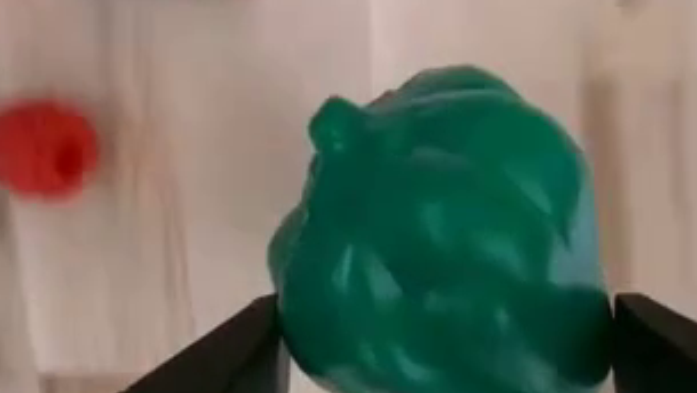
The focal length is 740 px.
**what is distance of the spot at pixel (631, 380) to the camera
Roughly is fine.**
9 centimeters

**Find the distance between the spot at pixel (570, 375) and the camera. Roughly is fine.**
9 centimeters

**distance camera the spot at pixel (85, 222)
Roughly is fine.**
18 centimeters

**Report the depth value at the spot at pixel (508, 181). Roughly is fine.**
9 centimeters

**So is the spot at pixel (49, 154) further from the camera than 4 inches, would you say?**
yes

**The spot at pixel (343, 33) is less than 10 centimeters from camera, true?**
no

